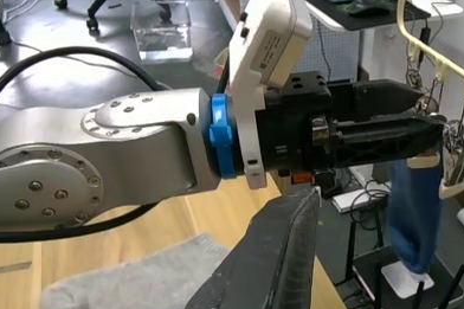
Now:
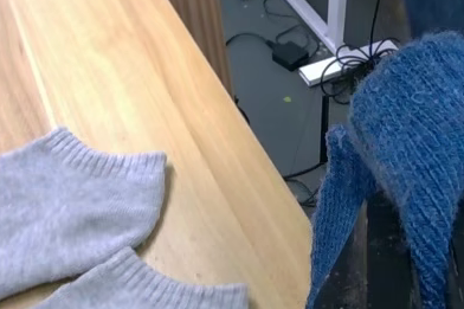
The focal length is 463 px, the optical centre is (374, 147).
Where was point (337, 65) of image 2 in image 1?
[366, 196]
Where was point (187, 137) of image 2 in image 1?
hidden
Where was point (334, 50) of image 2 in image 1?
[363, 183]
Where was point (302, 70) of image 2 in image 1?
[335, 199]
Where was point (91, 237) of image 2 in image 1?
hidden
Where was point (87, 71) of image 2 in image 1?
[213, 200]
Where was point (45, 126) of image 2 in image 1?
[192, 230]
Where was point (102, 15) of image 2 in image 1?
hidden
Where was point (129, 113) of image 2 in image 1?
[238, 226]
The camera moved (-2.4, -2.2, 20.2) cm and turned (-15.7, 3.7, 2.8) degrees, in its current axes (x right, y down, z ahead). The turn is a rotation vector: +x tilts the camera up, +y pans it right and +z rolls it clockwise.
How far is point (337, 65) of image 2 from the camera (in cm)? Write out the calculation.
Same point in image 1: (366, 196)
Lens distortion: small
Corrected for the turn = (366, 196) rotated by (15.7, -3.7, -2.8) degrees = (335, 69)
Disparity in y = 69 - 65 = 4 px, too small to triangulate
Depth ≈ 122.8 cm
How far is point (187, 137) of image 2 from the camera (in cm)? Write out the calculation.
Same point in image 1: hidden, so can't triangulate
Depth ≈ 27.6 cm
